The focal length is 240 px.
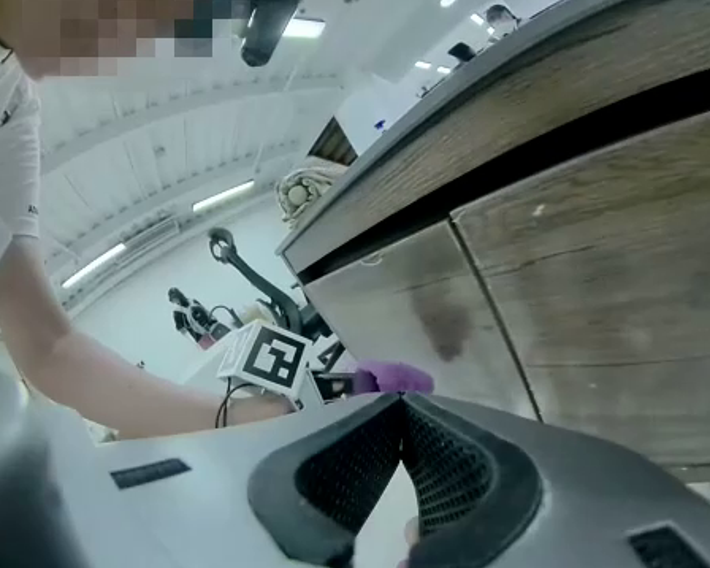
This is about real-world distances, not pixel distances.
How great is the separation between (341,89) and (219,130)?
1816 millimetres

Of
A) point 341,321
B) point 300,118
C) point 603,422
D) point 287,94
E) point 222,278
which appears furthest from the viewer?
point 222,278

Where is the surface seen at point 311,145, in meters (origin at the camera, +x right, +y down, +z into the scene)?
(-0.916, -2.654, 4.288)

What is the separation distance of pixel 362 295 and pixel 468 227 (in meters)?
0.213

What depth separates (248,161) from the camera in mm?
3784

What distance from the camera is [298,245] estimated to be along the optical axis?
0.427 metres

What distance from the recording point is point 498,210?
163 mm

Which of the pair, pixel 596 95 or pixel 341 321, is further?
pixel 341 321

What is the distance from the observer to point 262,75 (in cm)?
219.9

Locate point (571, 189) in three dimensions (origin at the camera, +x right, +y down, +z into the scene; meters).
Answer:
(0.143, -0.064, 0.115)

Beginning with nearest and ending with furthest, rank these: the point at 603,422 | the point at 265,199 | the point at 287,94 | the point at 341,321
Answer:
the point at 603,422
the point at 341,321
the point at 287,94
the point at 265,199

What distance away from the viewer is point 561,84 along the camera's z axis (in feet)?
0.269

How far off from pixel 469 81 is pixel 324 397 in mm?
321

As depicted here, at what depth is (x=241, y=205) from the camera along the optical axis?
4.783 meters

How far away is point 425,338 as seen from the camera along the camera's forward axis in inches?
12.73

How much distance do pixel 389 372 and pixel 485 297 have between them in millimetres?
155

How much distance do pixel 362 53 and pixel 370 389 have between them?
3733 millimetres

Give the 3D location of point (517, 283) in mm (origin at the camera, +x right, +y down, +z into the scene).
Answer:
(144, 0, 183)

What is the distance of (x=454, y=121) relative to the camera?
14.4cm

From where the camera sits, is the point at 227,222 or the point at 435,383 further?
the point at 227,222

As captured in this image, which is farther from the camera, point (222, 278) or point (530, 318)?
point (222, 278)

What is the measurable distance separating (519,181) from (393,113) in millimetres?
3487

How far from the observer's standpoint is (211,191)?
378.8 cm
